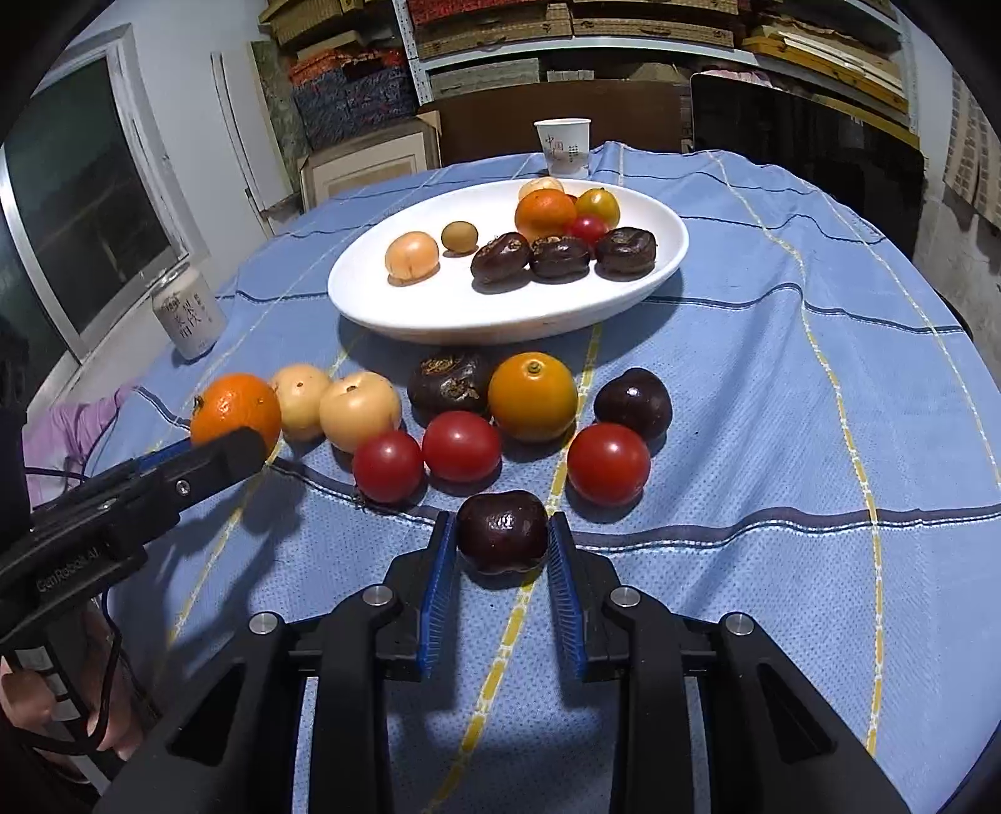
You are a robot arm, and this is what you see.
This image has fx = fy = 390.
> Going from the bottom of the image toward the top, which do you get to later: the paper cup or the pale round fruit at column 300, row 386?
The paper cup
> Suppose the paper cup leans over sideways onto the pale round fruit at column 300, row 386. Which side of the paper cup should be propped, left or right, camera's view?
Left
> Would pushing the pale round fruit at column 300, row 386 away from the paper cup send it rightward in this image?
No
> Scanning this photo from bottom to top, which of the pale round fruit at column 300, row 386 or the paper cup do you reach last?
The paper cup
